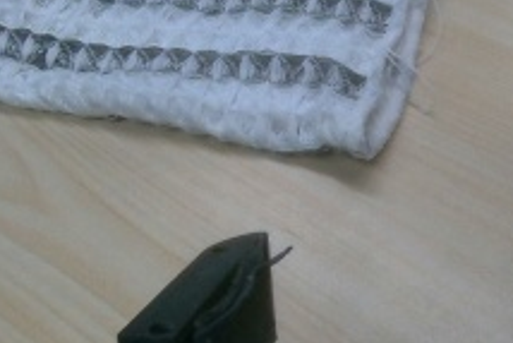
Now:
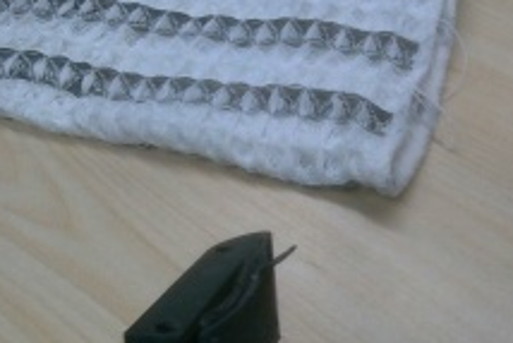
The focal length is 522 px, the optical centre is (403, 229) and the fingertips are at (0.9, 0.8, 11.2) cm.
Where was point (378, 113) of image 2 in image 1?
[351, 77]
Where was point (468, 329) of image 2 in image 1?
[446, 290]
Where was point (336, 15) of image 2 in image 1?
out of view
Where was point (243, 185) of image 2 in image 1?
[215, 154]
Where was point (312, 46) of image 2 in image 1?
[283, 12]
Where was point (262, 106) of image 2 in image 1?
[232, 73]
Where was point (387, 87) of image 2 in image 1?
[360, 51]
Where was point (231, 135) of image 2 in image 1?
[201, 103]
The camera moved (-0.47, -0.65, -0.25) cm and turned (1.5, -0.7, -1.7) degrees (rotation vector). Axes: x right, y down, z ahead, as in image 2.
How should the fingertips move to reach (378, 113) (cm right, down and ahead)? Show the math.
Same point in image 1: (351, 77)
Lens distortion: small
With the camera's turn undone = (351, 77) rotated by (-1.5, 0.7, 1.7) degrees = (362, 91)
Disparity in y = 91 - 113 = -22 px
Pixels from centre = 91 - 229 = -138 px
Depth = (focal length * move down - pixels from centre * move ahead) / disparity = (522 * (-0.65) - (-138) * (-0.25)) / (-22) = (-339.3 - 34.5) / (-22) = -373.8 / (-22) = 17.0 cm
Right of the camera = (x - centre x) * depth / focal length = (378 - 403) * 17.0 / 522 = -0.8 cm
Down from the camera = (y - centre y) * depth / focal length = (113 - 229) * 17.0 / 522 = -3.8 cm
Offset = (right, down, depth) - fingertips = (-0.8, -3.8, 17.0) - (0.9, 0.8, 11.2) = (-1.7, -4.6, 5.8) cm
Between the fingers? no
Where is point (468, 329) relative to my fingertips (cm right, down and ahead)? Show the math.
Same point in image 1: (446, 290)
Lens distortion: small
With the camera's turn undone = (446, 290) rotated by (-1.5, 0.7, 1.7) degrees = (451, 305)
Disparity in y = 305 - 329 = -24 px
Pixels from centre = 305 - 229 = 76 px
Depth = (focal length * move down - pixels from centre * move ahead) / disparity = (522 * (-0.65) - 76 * (-0.25)) / (-24) = (-339.3 - (-19)) / (-24) = -320.3 / (-24) = 13.3 cm
Right of the camera = (x - centre x) * depth / focal length = (468 - 403) * 13.3 / 522 = 1.7 cm
Down from the camera = (y - centre y) * depth / focal length = (329 - 229) * 13.3 / 522 = 2.5 cm
Offset = (right, down, depth) - fingertips = (1.7, 2.5, 13.3) - (0.9, 0.8, 11.2) = (0.8, 1.7, 2.1) cm
Between the fingers? no
